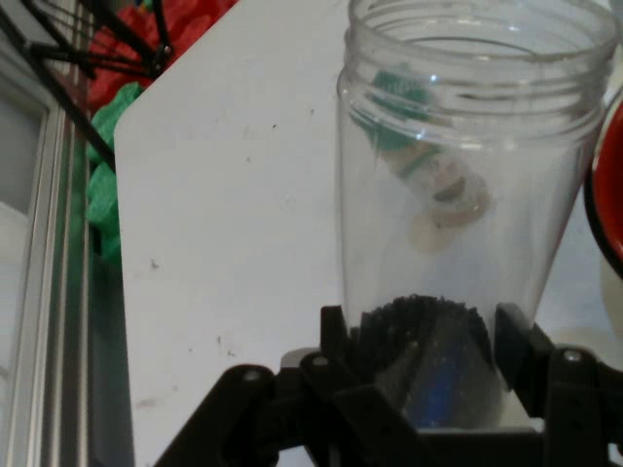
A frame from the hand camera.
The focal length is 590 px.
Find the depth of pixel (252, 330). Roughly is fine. It's roughly 16 in from the lens.
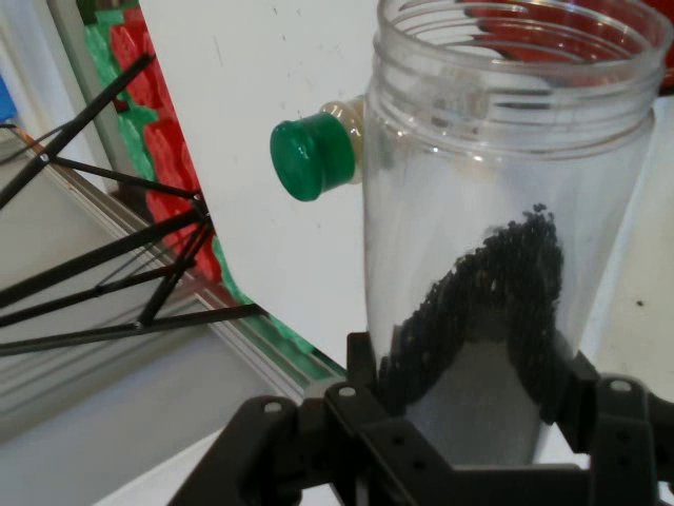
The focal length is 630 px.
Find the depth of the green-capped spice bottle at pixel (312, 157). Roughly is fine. It's roughly 11 in from the lens.
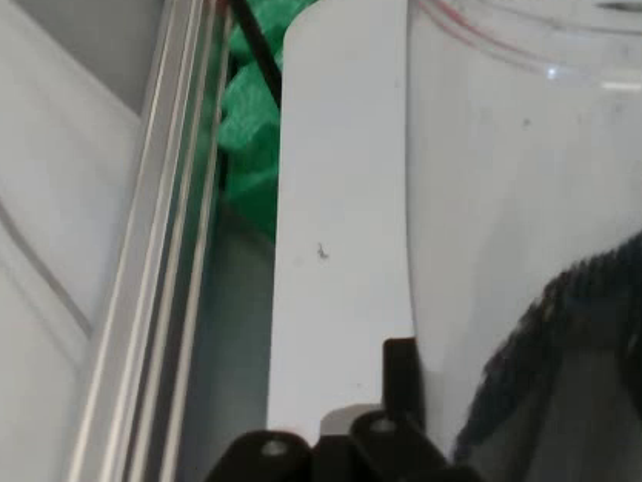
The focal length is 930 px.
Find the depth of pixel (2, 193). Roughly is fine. It's roughly 30 in from the lens.
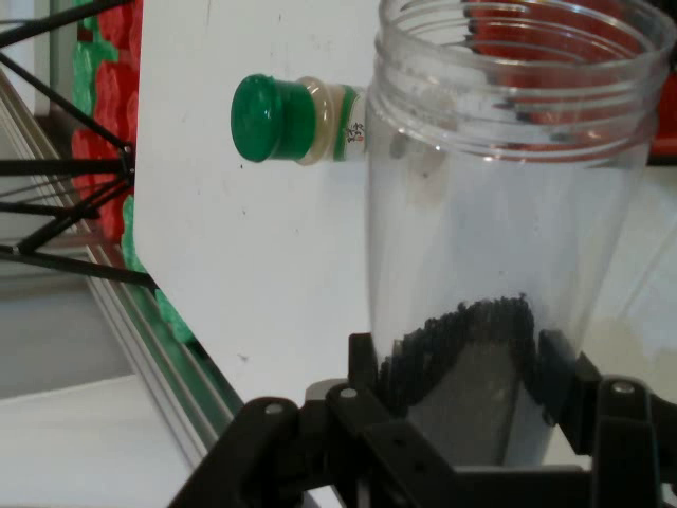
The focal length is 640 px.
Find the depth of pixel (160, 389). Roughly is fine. It's roughly 31 in from the lens.
